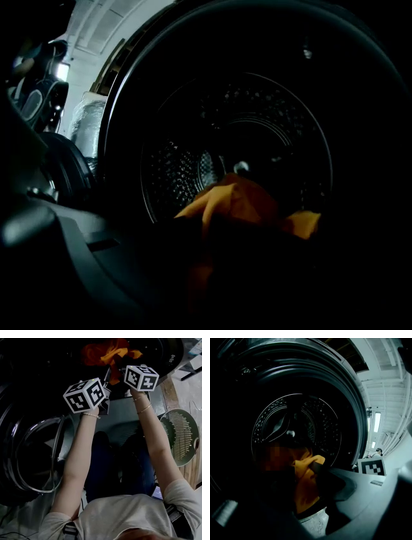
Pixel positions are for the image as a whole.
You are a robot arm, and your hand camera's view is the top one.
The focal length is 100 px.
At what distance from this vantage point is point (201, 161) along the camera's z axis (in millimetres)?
558
